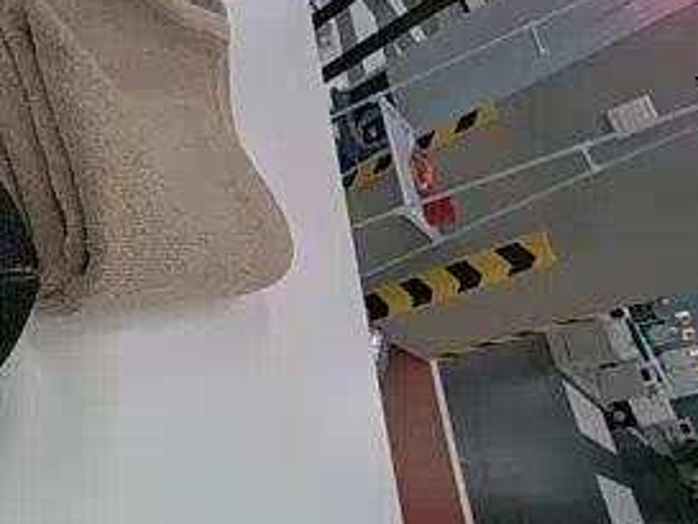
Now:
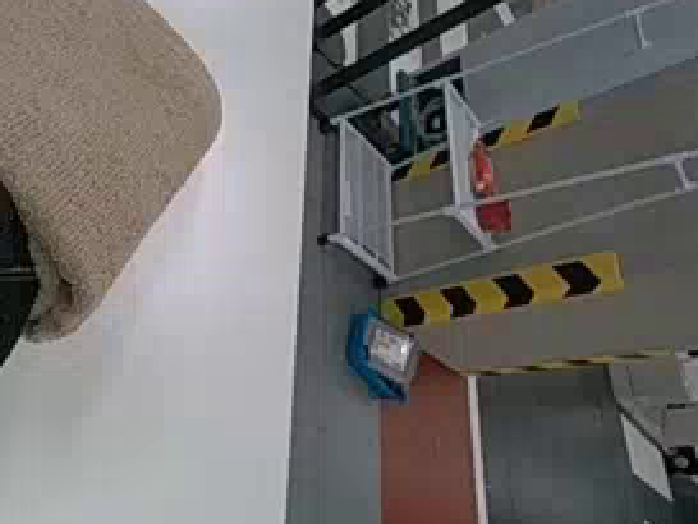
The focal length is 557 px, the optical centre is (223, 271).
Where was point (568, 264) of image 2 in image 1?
[508, 246]
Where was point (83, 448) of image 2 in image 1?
[281, 400]
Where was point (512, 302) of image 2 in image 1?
[464, 286]
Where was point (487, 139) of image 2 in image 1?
[421, 143]
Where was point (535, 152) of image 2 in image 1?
[466, 150]
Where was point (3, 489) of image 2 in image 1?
[252, 427]
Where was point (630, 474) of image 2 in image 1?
[578, 433]
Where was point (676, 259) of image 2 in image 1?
[595, 231]
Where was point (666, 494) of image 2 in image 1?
[610, 447]
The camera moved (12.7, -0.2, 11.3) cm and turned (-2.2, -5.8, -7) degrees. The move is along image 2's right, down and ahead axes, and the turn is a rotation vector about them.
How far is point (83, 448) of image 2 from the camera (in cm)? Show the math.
Match in image 1: (281, 400)
Lens distortion: small
Without the rotation = (281, 400) rotated by (2.2, 5.8, 7) degrees = (323, 389)
Shift in x = 323 - 83 = 240 px
Pixels from centre = 323 - 223 = 100 px
Depth = (focal length * move right - pixels from centre * move ahead) / shift = (557 * 12.7 - 100 * 11.3) / 240 = (7073.9 - 1130) / 240 = 5943.9 / 240 = 24.8 cm
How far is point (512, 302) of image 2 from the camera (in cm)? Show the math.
Match in image 1: (464, 286)
Lens distortion: small
Without the rotation = (464, 286) rotated by (2.2, 5.8, 7) degrees = (531, 299)
Shift in x = 531 - 512 = 19 px
Pixels from centre = 531 - 223 = 308 px
Depth = (focal length * move right - pixels from centre * move ahead) / shift = (557 * 12.7 - 308 * 11.3) / 19 = (7073.9 - 3480.4) / 19 = 3593.5 / 19 = 189.1 cm
